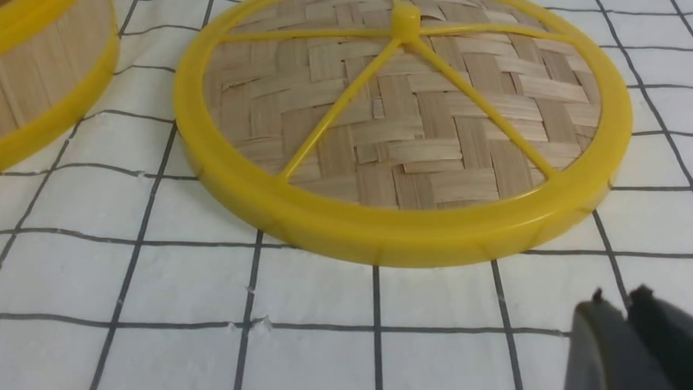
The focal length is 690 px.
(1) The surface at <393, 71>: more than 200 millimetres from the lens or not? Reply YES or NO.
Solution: YES
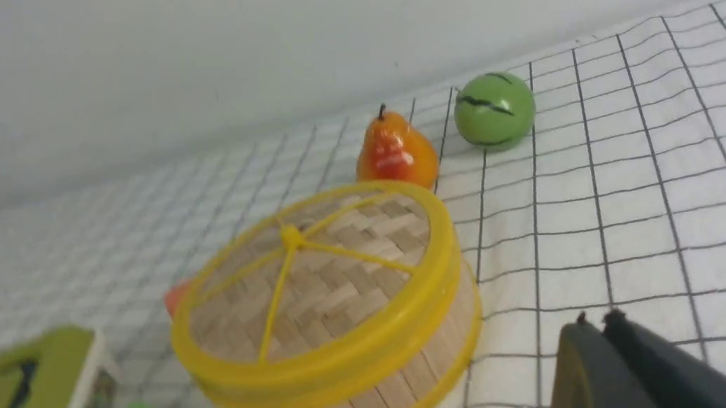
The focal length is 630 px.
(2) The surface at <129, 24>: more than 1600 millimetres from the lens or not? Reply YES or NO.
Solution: NO
